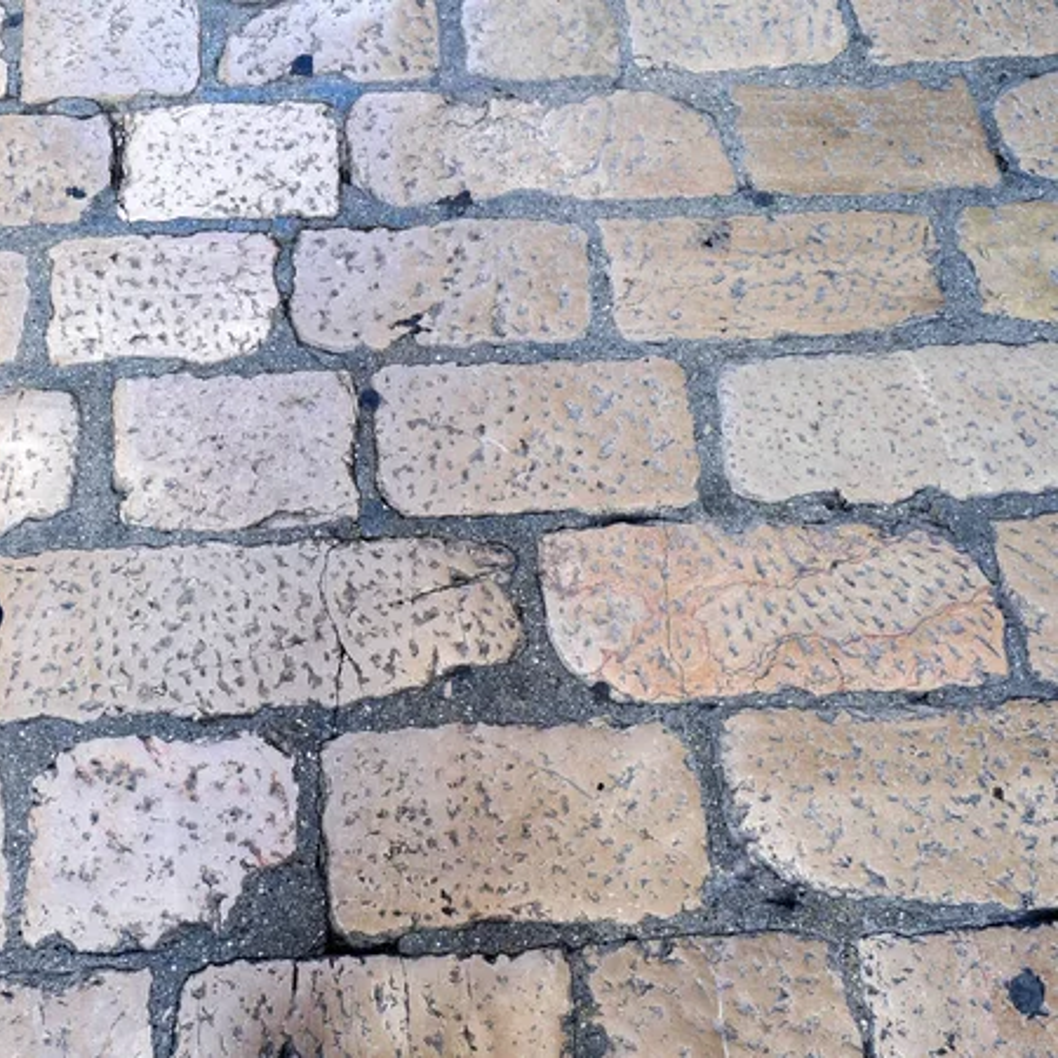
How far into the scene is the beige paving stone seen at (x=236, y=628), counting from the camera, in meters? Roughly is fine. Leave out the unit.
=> 1.5
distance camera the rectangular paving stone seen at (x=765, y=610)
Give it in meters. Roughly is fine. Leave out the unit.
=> 1.5
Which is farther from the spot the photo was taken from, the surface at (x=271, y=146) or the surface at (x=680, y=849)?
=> surface at (x=271, y=146)
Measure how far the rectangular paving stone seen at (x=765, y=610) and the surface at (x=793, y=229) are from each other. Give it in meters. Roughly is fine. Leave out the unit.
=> 0.4
